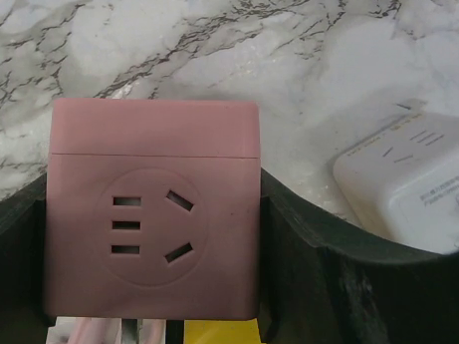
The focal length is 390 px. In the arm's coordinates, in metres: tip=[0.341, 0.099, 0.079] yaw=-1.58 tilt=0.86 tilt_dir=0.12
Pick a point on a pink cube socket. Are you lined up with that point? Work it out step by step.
Pink cube socket: pixel (154, 211)
Where the gripper would land, going straight down: (157, 175)
Offset right in the image ≈ 0.008 m
Offset up in the image ≈ -0.003 m
Image right, in the arm's axes = (cos(yaw), sin(yaw)) = (cos(-1.58), sin(-1.58)) = (-0.009, -1.000)
Image up, in the arm's axes = (-sin(yaw), cos(yaw)) = (1.000, -0.009)
Move = offset right × image right + offset up × image up = 0.008 × (-0.009, -1.000) + (-0.003) × (1.000, -0.009) = (-0.003, -0.008) m
New position = tip + move = (0.341, 0.099) + (-0.003, -0.008) = (0.338, 0.091) m
Distance to move = √((-0.003)² + (-0.008)²) = 0.009 m
Lined up (within 0.02 m)? 0.009 < 0.02, so yes
